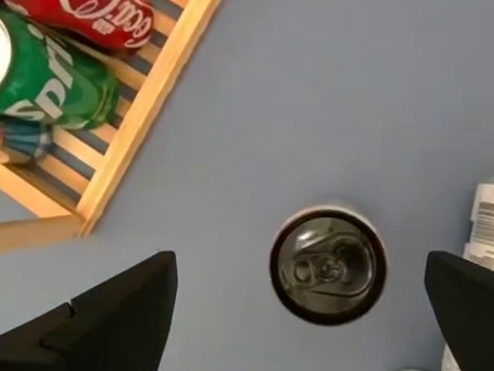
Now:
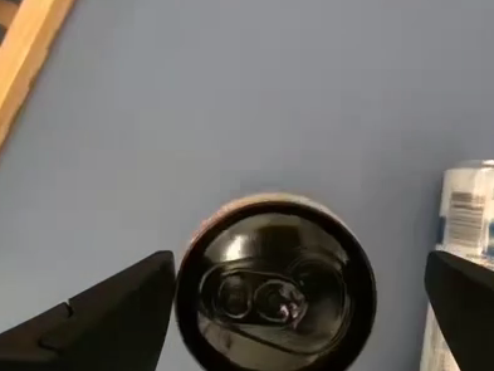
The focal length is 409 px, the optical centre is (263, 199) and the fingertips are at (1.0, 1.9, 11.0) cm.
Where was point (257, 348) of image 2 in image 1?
[317, 297]
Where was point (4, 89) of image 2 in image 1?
[147, 107]
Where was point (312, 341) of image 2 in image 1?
[352, 292]
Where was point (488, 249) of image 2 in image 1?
out of view
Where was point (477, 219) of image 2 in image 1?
out of view
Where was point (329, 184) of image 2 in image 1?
[385, 191]
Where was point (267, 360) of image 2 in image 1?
[323, 305]
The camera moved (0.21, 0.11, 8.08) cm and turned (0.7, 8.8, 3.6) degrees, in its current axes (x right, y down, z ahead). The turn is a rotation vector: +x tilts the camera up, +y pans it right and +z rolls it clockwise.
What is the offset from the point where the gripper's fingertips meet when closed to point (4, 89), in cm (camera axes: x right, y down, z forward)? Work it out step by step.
Same point in image 1: (147, 107)
Lens distortion: small
Corrected for the turn = (147, 107) rotated by (-0.7, -8.8, -3.6) degrees = (70, 117)
Parallax in x = 70 − 4 = 66 px
Pixels from centre = 70 − 263 = -193 px
Depth = (focal length × move right − pixels from centre × move ahead) ÷ parallax = (409 × 0.21 − (-193) × 8.08) ÷ 66 = (85.89 − (-1559.44)) ÷ 66 = 1645.33 ÷ 66 = 24.9 cm
Right of the camera ≈ -16.0 cm
Down from the camera ≈ -6.8 cm
Offset = (right, down, depth) − fingertips = (-16.0, -6.8, 24.9) − (1.0, 1.9, 11.0) = (-17.0, -8.7, 13.9) cm
Would the fingertips close on that exact spot? no
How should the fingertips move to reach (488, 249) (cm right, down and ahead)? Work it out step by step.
Same point in image 1: out of view, so can't triangulate
Depth by eye ≈ 21.0 cm
Right of the camera ≈ 11.7 cm
Down from the camera ≈ 2.6 cm
Offset = (right, down, depth) − fingertips = (11.7, 2.6, 21.0) − (1.0, 1.9, 11.0) = (10.7, 0.7, 10.0) cm
Would the fingertips close on that exact spot? no
